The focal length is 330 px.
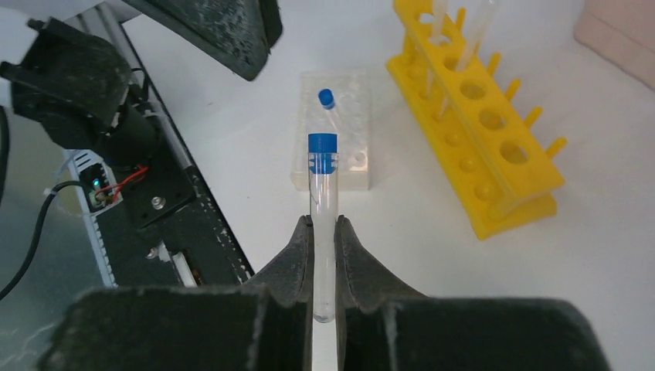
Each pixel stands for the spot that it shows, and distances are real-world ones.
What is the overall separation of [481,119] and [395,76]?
0.512ft

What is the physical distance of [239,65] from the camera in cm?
11.7

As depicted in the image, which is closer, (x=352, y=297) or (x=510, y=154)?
(x=352, y=297)

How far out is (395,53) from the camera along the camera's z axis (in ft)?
1.37

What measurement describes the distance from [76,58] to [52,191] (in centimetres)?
19.2

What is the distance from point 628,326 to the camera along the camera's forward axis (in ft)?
0.88

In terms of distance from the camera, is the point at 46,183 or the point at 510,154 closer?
the point at 510,154

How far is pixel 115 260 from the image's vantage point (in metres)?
0.34

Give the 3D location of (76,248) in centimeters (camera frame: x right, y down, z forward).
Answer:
(-27.0, 6.7, 35.1)

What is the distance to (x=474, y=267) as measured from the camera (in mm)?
301

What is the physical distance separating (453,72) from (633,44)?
22.0 centimetres

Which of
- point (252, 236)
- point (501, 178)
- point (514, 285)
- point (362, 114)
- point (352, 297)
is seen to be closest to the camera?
point (352, 297)

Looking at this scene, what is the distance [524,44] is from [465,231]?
255mm

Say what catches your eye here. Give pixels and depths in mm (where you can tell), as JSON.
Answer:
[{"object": "clear well plate", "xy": [356, 172]}, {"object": "blue cap", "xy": [323, 165], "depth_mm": 138}]

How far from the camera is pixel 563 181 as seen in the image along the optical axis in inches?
9.17

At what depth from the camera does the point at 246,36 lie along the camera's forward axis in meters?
0.11

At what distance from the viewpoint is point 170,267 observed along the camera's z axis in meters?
0.33

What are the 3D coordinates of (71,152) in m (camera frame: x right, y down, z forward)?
(-0.320, -0.041, 0.408)
